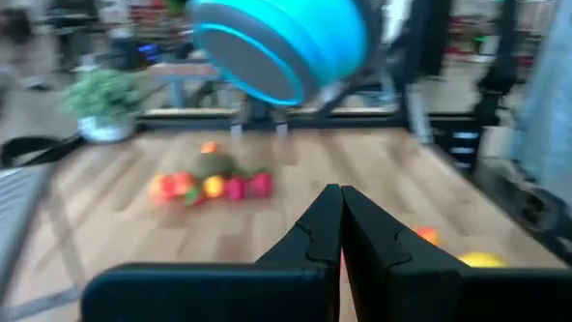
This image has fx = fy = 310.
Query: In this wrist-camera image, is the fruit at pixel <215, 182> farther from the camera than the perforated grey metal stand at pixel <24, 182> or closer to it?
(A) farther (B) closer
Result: A
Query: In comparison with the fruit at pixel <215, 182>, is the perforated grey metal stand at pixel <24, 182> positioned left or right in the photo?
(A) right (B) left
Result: B
